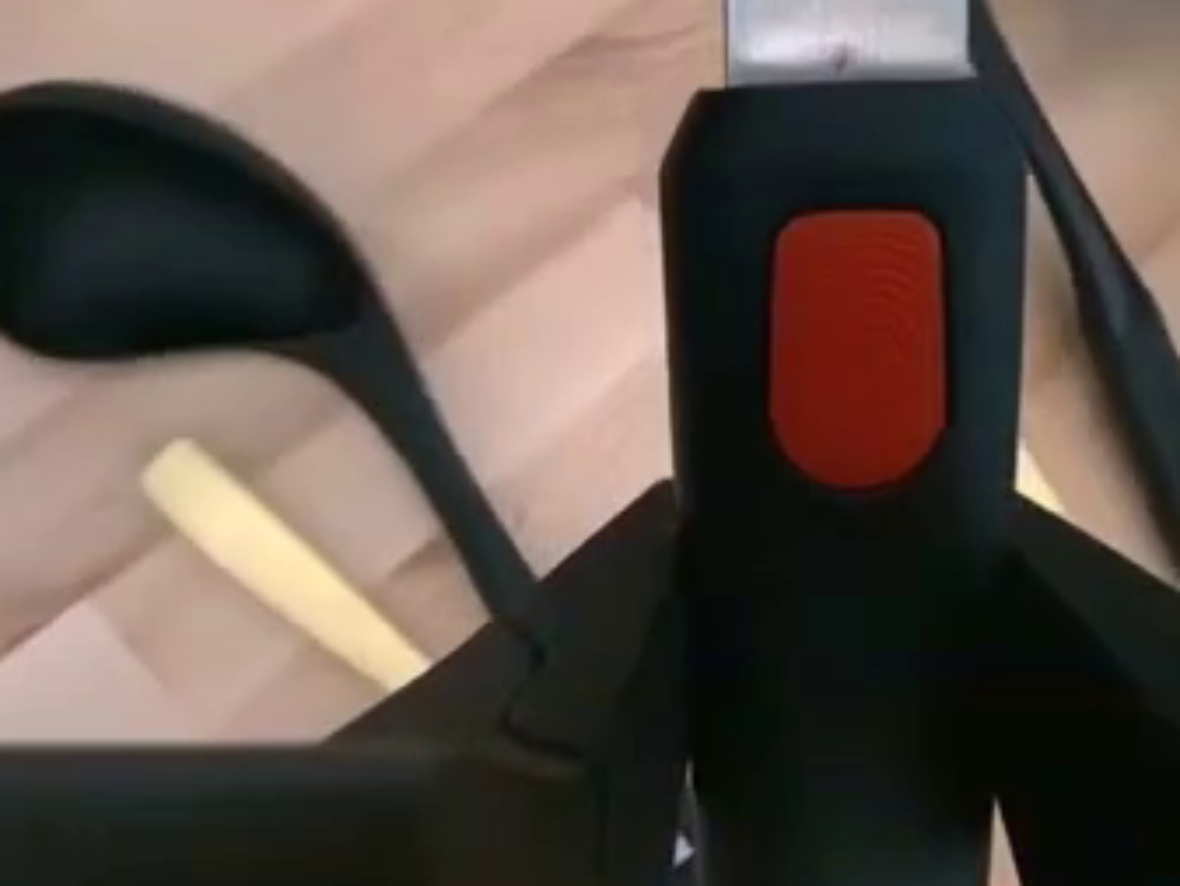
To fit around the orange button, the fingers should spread 0.012 meters.
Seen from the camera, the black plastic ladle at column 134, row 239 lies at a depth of 0.279 meters.
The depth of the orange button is 0.079 meters.
